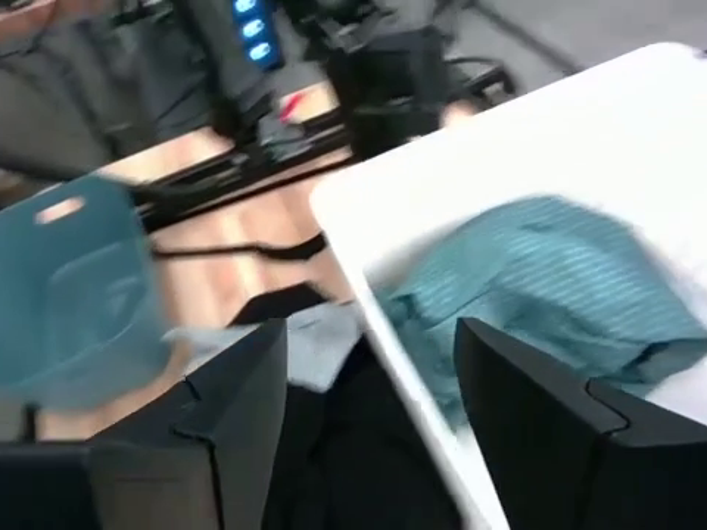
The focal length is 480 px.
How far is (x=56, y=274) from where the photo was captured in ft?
2.141

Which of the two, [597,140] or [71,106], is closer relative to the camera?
[597,140]

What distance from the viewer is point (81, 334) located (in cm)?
60.2

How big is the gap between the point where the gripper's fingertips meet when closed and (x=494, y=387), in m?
0.030

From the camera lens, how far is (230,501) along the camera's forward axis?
67mm

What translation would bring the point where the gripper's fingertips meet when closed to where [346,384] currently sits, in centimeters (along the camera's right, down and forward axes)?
(-1.4, 9.7, 35.2)

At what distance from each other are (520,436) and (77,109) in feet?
5.964

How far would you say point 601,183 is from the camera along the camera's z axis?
55.7 centimetres

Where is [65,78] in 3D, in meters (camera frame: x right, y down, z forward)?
(-0.915, -0.592, 1.474)

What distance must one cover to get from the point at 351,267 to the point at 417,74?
7.80 inches

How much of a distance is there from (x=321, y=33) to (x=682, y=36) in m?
2.411

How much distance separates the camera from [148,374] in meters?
0.541

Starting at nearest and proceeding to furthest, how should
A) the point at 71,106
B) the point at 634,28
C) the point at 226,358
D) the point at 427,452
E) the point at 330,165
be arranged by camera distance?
the point at 226,358 → the point at 427,452 → the point at 330,165 → the point at 71,106 → the point at 634,28

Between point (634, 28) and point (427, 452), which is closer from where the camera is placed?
point (427, 452)

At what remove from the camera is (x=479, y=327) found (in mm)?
100

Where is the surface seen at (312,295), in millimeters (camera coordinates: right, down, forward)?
(-50, 37, 587)

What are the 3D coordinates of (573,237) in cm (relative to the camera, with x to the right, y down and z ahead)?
(20.8, -2.6, 45.8)

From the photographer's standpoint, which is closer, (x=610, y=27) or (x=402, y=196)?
(x=402, y=196)

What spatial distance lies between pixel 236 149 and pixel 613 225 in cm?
51.8

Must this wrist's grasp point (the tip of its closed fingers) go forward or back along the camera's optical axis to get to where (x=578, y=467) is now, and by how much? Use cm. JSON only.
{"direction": "back", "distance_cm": 4.6}

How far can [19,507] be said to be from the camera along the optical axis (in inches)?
1.34

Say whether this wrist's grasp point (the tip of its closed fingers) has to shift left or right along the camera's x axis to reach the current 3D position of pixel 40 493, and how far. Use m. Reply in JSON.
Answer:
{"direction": "left", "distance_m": 0.030}

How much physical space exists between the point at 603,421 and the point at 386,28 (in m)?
0.436

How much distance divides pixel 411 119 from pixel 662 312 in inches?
11.18

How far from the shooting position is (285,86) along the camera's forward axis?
224.6 centimetres

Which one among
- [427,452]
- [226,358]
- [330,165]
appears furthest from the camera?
[330,165]

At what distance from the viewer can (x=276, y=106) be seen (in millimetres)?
801
